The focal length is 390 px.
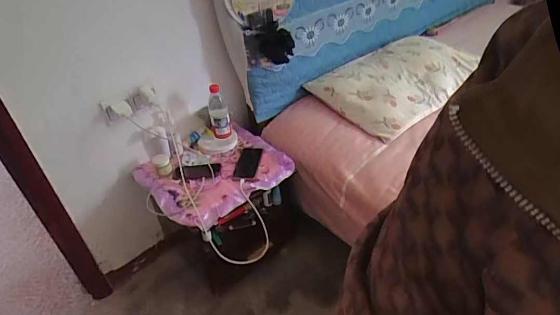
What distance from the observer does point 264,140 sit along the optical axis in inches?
57.29

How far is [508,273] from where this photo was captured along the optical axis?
162 mm

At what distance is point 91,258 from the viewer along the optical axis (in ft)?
4.69

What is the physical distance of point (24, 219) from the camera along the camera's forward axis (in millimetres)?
1845

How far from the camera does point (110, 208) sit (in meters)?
1.36

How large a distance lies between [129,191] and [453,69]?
1330mm

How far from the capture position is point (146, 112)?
4.080 ft

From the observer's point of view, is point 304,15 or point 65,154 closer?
point 65,154

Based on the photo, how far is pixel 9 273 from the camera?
1.65m

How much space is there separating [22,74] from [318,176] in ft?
2.87

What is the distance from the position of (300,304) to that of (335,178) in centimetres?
51.4

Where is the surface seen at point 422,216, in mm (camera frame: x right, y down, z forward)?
(82, 34, 226)

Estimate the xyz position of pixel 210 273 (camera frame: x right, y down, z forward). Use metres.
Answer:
(-0.261, 0.438, 1.480)

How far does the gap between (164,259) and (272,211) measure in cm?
47.3

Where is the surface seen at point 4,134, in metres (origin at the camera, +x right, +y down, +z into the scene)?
(-0.750, -0.062, 1.070)

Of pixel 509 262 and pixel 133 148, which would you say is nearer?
pixel 509 262

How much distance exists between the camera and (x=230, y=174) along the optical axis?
1.29m

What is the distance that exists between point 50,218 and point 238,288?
0.68 meters

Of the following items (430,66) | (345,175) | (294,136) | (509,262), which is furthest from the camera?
(430,66)

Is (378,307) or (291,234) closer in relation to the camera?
(378,307)

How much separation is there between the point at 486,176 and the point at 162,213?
1117 millimetres

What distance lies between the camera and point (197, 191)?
1.23 meters

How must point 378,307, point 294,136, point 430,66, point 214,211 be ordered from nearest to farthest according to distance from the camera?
point 378,307 → point 214,211 → point 294,136 → point 430,66
